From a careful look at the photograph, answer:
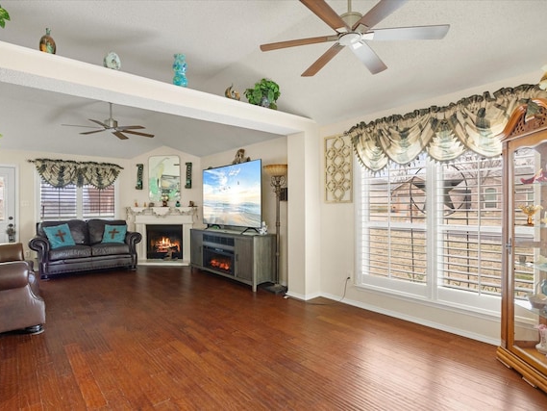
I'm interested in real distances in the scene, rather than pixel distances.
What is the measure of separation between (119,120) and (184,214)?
7.51ft

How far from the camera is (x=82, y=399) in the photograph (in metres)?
2.06

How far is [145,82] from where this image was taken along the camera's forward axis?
9.37 ft

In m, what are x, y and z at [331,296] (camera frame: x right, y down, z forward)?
(0.80, 1.27, 4.29)

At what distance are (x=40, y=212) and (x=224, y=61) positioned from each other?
5252 millimetres

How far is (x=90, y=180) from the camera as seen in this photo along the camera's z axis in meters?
6.62

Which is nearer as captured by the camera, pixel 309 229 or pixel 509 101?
pixel 509 101

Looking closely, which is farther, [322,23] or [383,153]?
[383,153]

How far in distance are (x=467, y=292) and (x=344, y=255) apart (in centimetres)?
145

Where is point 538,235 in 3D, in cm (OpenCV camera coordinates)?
(201, 23, 235)

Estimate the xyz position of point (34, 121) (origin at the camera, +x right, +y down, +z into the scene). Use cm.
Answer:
(-416, -145, 531)

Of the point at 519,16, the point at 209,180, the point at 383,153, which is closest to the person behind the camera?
the point at 519,16

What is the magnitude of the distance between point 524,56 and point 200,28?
284 centimetres

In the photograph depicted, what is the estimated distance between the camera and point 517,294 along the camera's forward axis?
2499mm

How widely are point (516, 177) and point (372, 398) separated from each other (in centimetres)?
204

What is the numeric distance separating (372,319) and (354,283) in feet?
1.80

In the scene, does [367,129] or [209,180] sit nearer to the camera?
[367,129]

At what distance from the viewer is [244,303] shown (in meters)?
4.10

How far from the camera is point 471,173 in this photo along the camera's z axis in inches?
118

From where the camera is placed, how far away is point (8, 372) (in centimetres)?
237

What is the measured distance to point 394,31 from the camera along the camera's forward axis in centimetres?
194

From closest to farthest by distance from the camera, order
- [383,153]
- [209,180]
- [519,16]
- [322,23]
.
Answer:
[519,16]
[322,23]
[383,153]
[209,180]

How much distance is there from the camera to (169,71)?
153 inches
